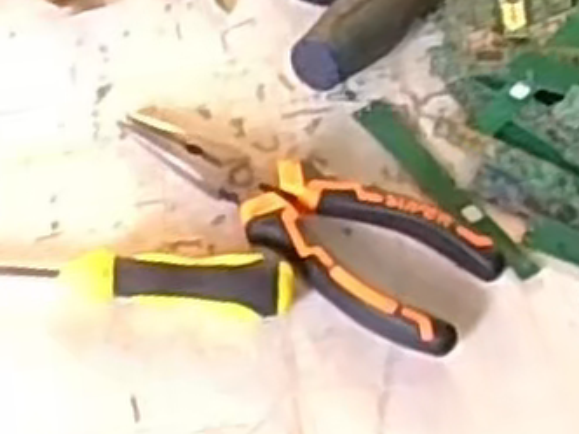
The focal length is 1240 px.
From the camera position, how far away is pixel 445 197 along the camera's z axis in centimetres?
50.8

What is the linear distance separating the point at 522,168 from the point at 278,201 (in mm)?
102

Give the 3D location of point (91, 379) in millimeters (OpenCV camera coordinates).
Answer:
(-71, 58, 444)

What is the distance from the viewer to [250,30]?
54.9 cm

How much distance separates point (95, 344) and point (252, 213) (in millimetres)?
79

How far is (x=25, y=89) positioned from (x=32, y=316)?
113 mm

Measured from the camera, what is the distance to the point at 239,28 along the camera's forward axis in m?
0.55

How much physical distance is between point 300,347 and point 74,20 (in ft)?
0.60

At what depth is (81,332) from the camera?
0.45 metres

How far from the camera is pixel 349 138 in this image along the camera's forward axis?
51.7 cm

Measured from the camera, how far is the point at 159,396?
44.4 centimetres

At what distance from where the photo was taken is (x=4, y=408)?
0.43m

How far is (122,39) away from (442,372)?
198mm

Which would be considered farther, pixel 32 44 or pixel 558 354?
pixel 32 44

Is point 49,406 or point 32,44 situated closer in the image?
point 49,406

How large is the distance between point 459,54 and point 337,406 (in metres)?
0.17

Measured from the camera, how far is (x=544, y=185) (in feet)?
1.67

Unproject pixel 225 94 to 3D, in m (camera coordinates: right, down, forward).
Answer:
(-0.027, -0.052, 0.526)

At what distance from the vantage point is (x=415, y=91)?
21.15 inches

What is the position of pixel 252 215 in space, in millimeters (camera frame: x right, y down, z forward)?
(-15, -1, 478)
